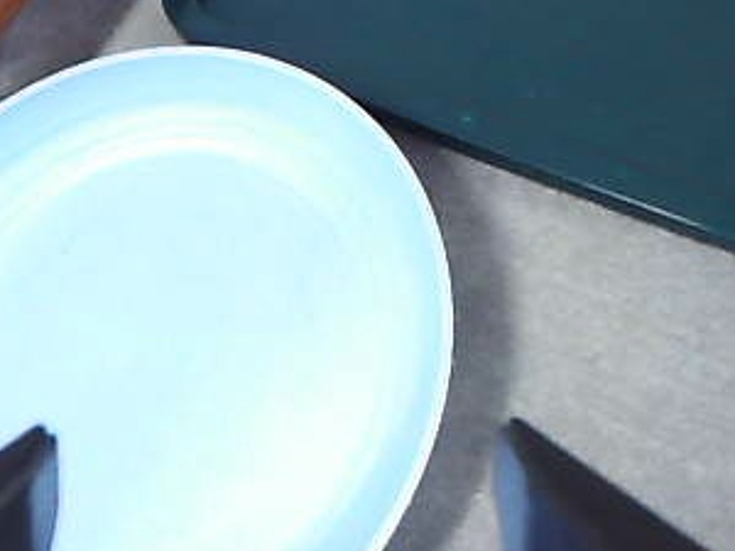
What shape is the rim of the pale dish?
It is round.
What distance is the light-blue plate at (135, 317) from the camera at? Answer in inches.
13.5 in
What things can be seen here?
A pale plate, a dark teal object, a grey surface and gripper fingers.
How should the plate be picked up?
Grip it gently by the rim.
What distance separates the point at (280, 236) from the point at (562, 108)? Answer in inches.
3.7 in
At what distance from the camera does the point at (280, 236) appear? Answer in inches.
13.4 in
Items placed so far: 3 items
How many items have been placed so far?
So far, 3 items have been placed.
Let me check the distance from the light-blue plate at (135, 317) to the point at (535, 96). Answer in inches.
5.5 in
